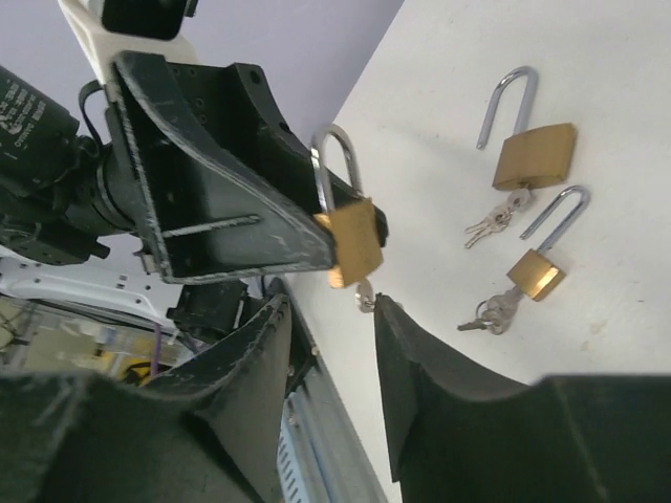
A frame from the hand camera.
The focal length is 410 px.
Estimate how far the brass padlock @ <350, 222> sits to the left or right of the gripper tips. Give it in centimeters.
right 0.7 centimetres
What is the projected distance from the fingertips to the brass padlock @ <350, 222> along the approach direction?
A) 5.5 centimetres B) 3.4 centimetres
B)
